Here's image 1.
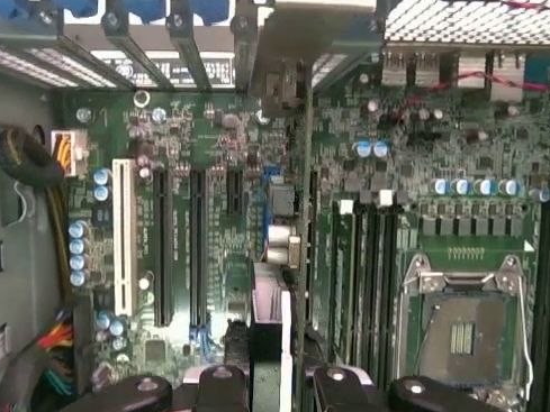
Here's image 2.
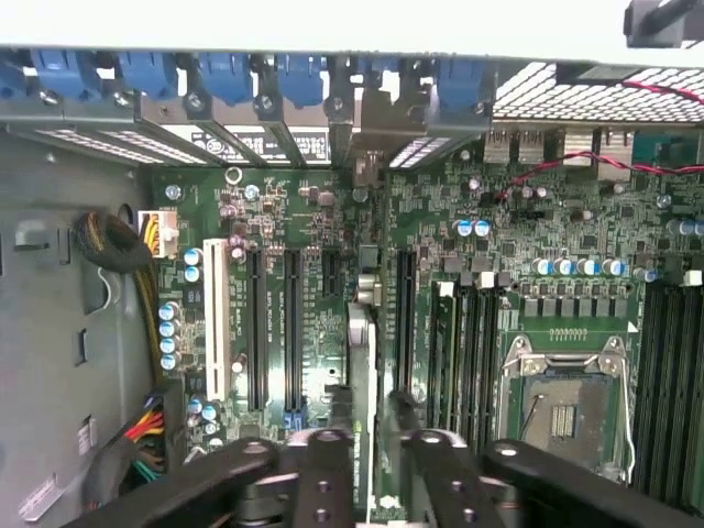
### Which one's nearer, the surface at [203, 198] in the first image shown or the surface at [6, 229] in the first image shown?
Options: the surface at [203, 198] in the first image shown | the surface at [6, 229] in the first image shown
the surface at [6, 229] in the first image shown

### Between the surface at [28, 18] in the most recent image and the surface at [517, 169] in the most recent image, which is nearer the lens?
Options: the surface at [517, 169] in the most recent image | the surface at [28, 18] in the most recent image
the surface at [28, 18] in the most recent image

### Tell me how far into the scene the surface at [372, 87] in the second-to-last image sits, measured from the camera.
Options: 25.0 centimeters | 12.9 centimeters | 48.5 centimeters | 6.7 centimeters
25.0 centimeters

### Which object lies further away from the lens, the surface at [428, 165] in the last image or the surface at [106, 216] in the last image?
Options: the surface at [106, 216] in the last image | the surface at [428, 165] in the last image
the surface at [428, 165] in the last image

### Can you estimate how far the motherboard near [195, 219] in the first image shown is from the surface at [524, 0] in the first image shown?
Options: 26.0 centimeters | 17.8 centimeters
17.8 centimeters

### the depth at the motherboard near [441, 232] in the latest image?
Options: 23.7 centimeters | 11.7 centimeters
23.7 centimeters

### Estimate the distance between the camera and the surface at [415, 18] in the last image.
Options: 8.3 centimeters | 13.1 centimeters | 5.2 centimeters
8.3 centimeters

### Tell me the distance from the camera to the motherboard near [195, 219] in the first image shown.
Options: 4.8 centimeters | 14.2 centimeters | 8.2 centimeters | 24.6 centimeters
24.6 centimeters

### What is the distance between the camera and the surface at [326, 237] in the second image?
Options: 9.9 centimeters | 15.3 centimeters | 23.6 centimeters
23.6 centimeters

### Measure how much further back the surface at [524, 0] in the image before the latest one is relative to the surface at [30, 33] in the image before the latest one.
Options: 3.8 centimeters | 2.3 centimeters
2.3 centimeters

